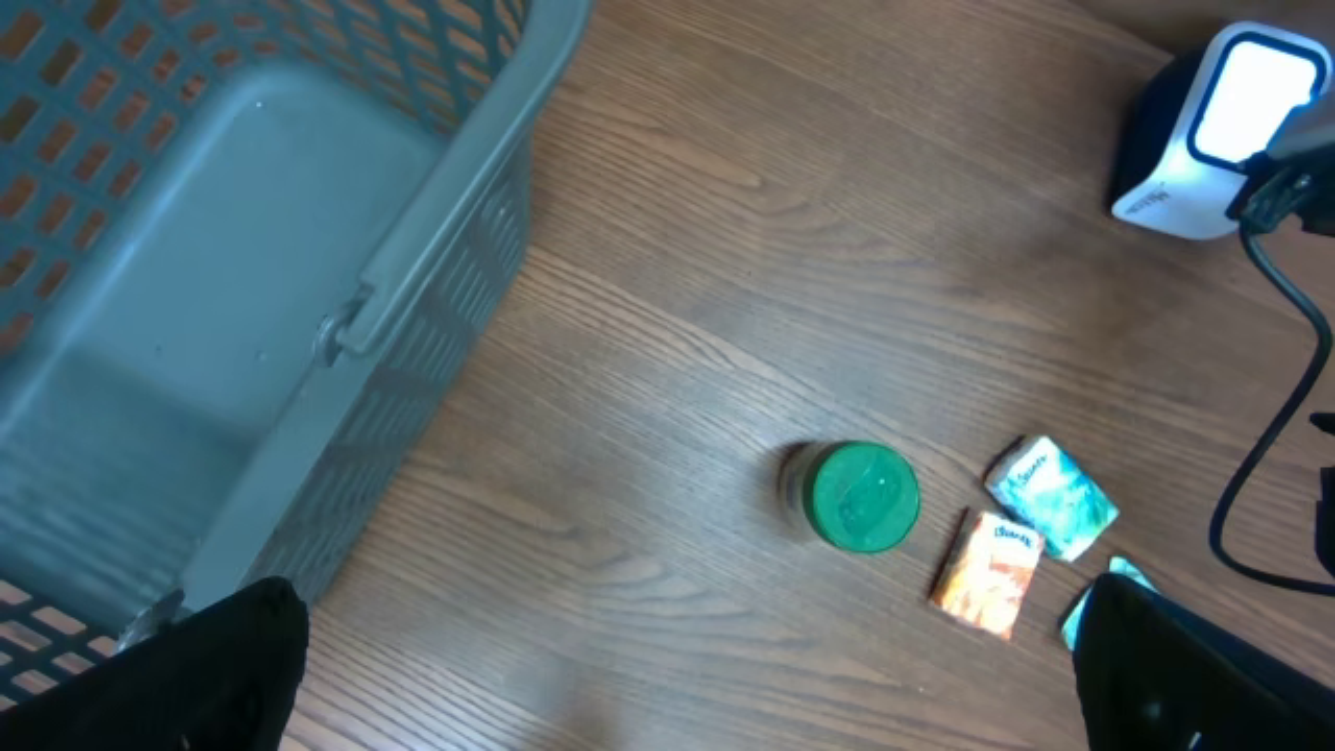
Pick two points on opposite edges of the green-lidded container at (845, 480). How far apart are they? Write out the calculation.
Physical size ≈ 6.2 cm
Edge pixels: (848, 443), (848, 549)
Size in pixels = 549 - 443 = 106 px
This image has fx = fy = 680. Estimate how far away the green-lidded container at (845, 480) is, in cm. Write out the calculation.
Depth = focal length · physical size / size in pixels = 680 · 6.2 / 106 = 39.8 cm
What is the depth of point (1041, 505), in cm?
46.3
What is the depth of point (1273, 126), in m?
0.456
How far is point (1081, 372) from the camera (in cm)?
50.4
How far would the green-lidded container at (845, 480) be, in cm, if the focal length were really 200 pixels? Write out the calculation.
Depth = focal length · physical size / size in pixels = 200 · 6.2 / 106 = 11.7 cm
